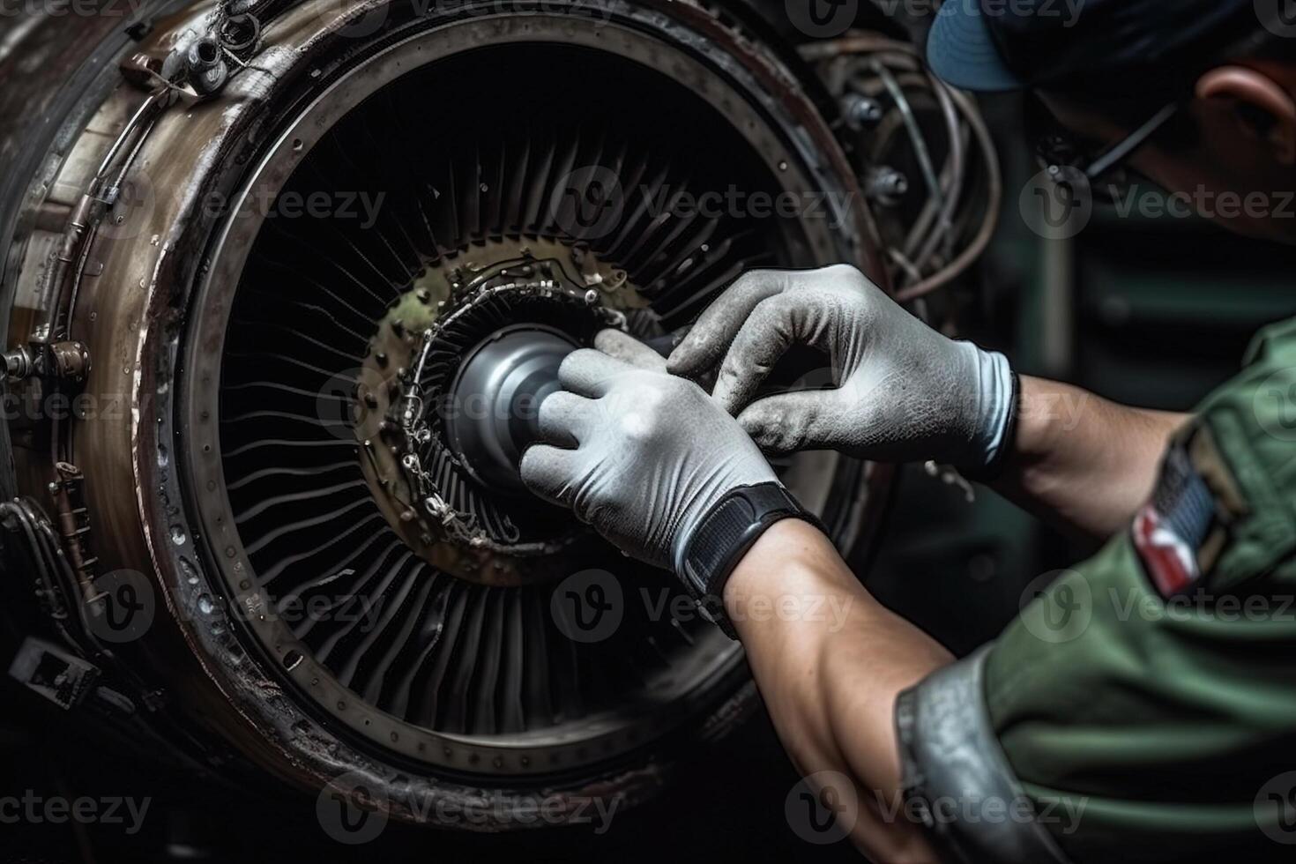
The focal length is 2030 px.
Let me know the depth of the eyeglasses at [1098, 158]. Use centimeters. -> Estimated at 102.9 centimeters.
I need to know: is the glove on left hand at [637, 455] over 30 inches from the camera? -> Yes.
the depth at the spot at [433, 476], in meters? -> 1.185 meters or so.
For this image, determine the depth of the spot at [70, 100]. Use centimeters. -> 117.5 centimeters or so.
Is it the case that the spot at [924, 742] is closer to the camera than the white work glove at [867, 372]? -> Yes.
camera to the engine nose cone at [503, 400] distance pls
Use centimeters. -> Maybe 116.2 centimeters.
